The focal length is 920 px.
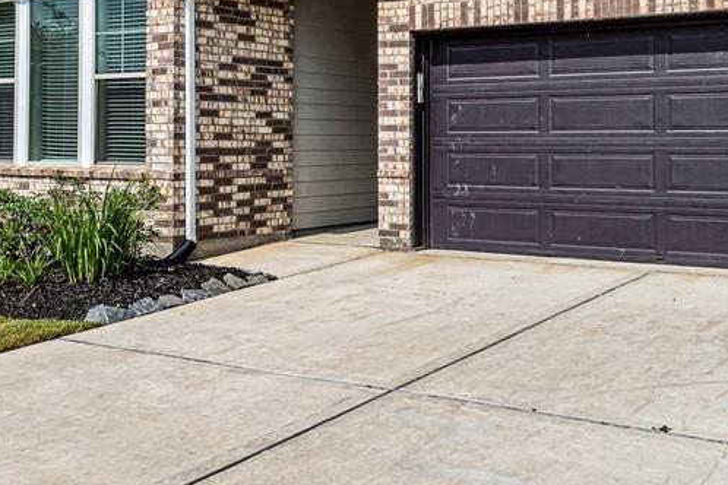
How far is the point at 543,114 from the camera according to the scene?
9.27 meters

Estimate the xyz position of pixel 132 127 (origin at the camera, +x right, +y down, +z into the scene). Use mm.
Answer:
(-2559, -1303, 10615)

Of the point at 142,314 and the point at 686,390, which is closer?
the point at 686,390

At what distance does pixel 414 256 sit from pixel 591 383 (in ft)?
15.7

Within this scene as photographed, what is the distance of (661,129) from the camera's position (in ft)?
27.9

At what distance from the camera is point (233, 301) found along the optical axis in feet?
26.1

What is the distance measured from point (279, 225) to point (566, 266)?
393 centimetres

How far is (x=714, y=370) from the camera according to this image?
5195 millimetres

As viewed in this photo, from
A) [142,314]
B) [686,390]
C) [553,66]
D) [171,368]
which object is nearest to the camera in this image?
[686,390]

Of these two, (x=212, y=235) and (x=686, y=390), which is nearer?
(x=686, y=390)

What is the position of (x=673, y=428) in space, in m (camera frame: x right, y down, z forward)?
(1.47, 0.89, 4.33)

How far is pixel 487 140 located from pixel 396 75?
4.13ft

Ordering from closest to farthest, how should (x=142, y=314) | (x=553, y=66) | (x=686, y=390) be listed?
(x=686, y=390) → (x=142, y=314) → (x=553, y=66)

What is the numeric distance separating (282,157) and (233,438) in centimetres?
709

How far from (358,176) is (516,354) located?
23.9 feet

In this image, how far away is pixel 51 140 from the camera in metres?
11.4

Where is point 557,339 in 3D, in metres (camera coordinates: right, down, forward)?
(1.29, 0.65, 6.11)

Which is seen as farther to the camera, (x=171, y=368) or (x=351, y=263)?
(x=351, y=263)

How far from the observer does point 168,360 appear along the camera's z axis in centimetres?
621

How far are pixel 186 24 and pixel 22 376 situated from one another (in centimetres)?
508

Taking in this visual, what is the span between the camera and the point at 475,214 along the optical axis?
9851mm

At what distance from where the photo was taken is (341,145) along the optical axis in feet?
40.8

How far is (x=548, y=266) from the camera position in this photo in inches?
352
